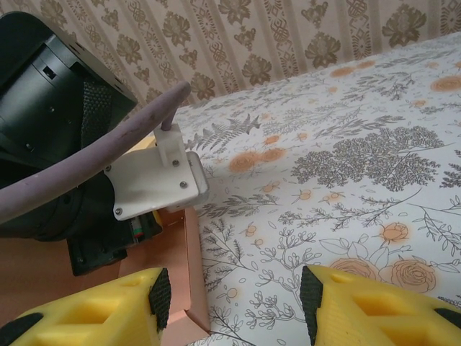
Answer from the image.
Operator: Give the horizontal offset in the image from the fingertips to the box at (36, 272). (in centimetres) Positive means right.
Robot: -15.4
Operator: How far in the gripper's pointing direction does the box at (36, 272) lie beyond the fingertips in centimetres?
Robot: 9.6
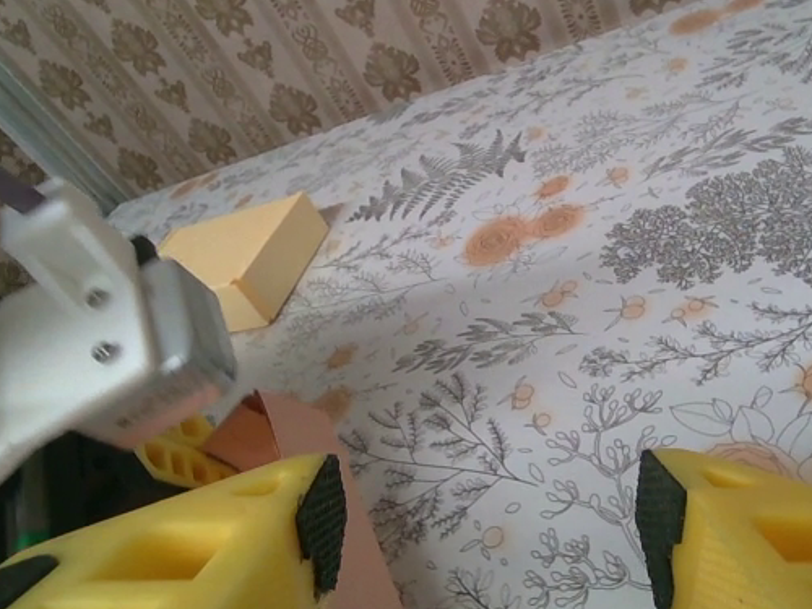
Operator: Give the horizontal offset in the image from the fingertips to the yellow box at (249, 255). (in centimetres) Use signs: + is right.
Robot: -16.5
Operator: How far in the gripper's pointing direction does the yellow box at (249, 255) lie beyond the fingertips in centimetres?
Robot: 33.5
